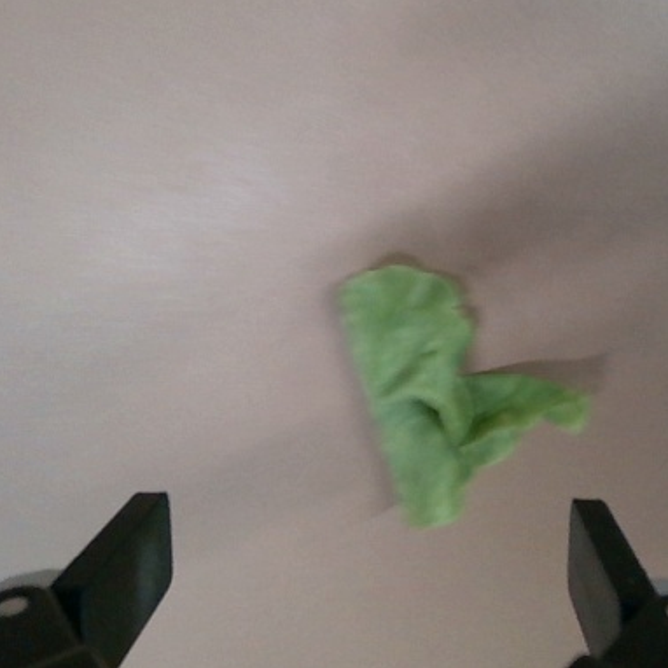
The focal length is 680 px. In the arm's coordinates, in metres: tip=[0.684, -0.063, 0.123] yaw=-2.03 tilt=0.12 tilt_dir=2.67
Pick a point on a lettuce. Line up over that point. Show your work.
Lettuce: at (434, 399)
Spot straight below the gripper: (388, 377)
Error right in the image ≈ 0.018 m
Error up in the image ≈ -0.009 m
Image right, in the arm's axes = (cos(yaw), sin(yaw)) = (cos(-2.03), sin(-2.03)) = (-0.443, -0.896)
Image up, in the arm's axes = (-sin(yaw), cos(yaw)) = (0.896, -0.443)
Move = error right * image right + error up * image up = 0.018 * (-0.443, -0.896) + (-0.009) * (0.896, -0.443) = (-0.016, -0.012) m
New position = tip + move = (0.684, -0.063) + (-0.016, -0.012) = (0.668, -0.075) m
Length of the move = sqrt((-0.016)^2 + (-0.012)^2) = 0.02000 m
Lined up before moving (within 0.02 m)? 0.02000 >= 0.02, so no
